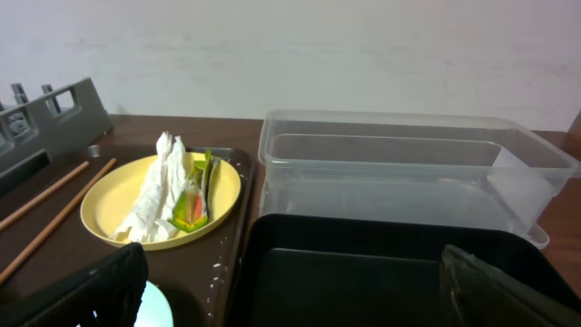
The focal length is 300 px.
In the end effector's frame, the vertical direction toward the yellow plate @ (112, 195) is down.
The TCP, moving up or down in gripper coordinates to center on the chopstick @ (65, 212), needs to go 13 centimeters down.
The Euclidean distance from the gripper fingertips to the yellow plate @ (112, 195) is 36 centimeters.
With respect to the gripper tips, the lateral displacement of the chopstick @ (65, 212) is 27 centimeters left.
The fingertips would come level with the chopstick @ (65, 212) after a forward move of 22 centimeters.
